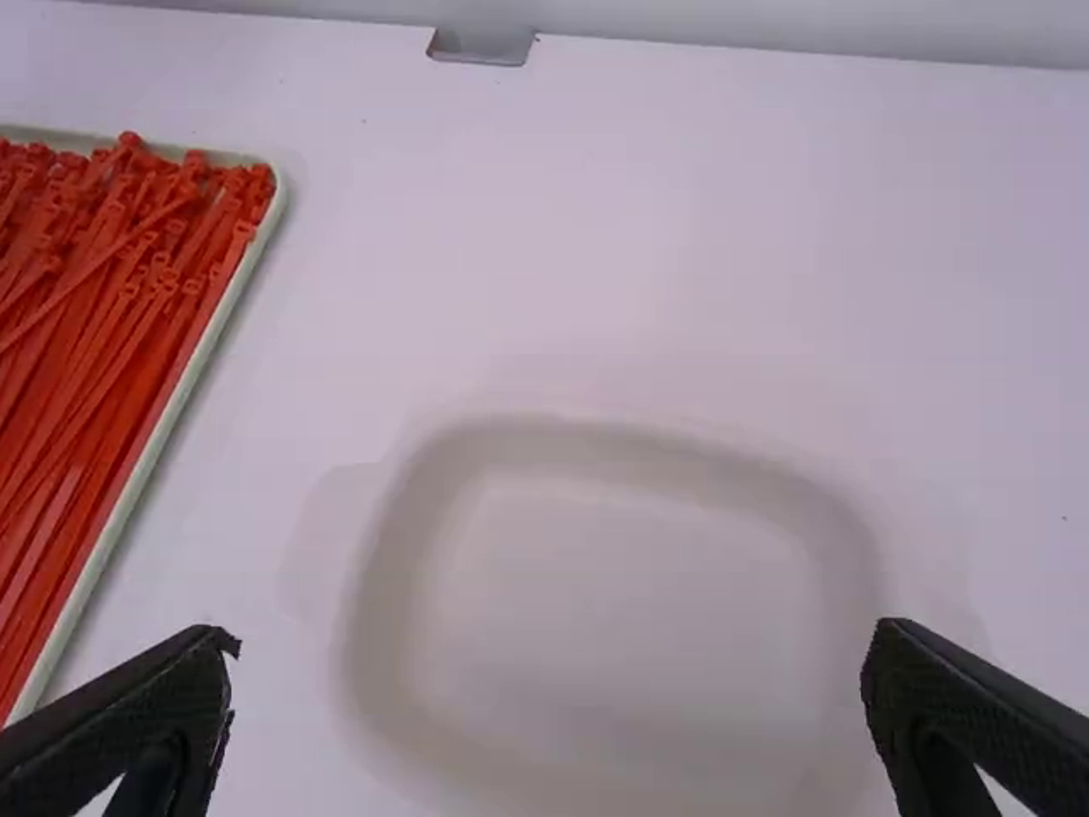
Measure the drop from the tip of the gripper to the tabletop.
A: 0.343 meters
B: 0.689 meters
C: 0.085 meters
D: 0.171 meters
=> D
